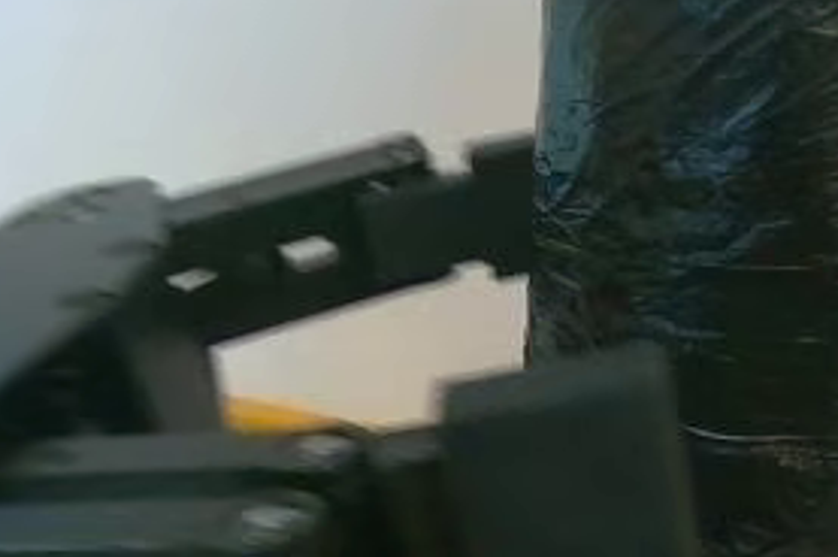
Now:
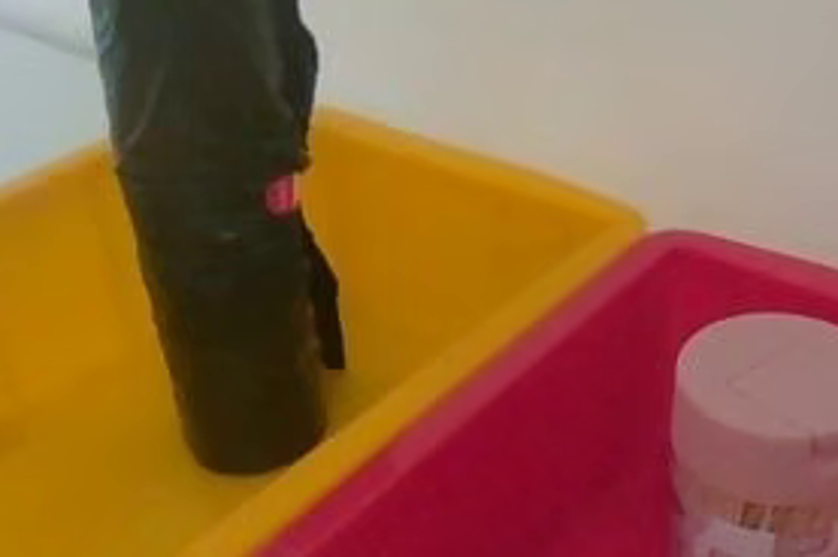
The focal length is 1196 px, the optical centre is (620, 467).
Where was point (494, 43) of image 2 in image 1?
[351, 333]
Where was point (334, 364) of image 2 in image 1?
out of view
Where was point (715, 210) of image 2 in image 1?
hidden
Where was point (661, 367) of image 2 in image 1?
out of view
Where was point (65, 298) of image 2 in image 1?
out of view
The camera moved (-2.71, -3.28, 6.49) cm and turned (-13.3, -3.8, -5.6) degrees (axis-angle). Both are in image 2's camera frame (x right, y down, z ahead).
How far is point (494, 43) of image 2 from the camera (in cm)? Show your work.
Same point in image 1: (351, 333)
Lens distortion: small
Without the rotation = (351, 333) rotated by (13.3, 3.8, 5.6) degrees = (449, 19)
Disparity in x = 449 - 494 = -45 px
Pixels from centre = 449 - 620 = -171 px
Depth = (focal length * move right - pixels from centre * move ahead) / disparity = (1196 * (-2.71) - (-171) * 6.49) / (-45) = (-3241.16 - (-1109.79)) / (-45) = -2131.37 / (-45) = 47.4 cm
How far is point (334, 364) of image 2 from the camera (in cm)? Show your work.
Same point in image 1: out of view, so can't triangulate
Estimated depth ~ 40.4 cm
